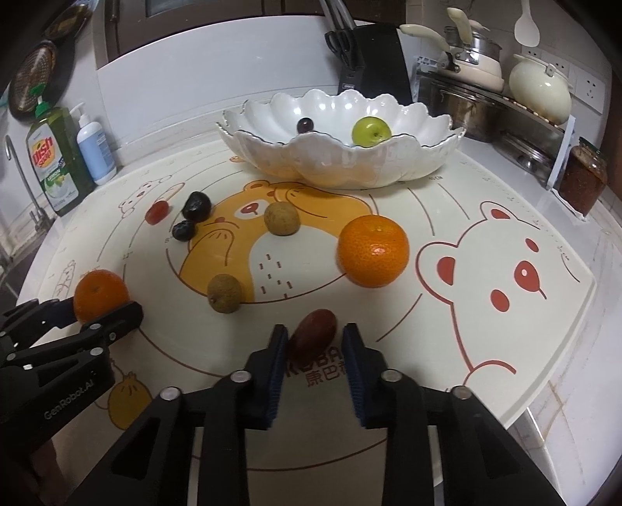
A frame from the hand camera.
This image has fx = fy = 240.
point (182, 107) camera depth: 0.36 m
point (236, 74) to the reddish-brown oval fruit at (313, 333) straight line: 0.51 m
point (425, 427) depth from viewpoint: 0.05 m
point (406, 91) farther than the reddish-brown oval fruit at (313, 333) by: 0.27 m
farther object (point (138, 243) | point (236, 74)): point (236, 74)
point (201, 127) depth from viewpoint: 0.40 m
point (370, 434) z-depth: 0.09 m
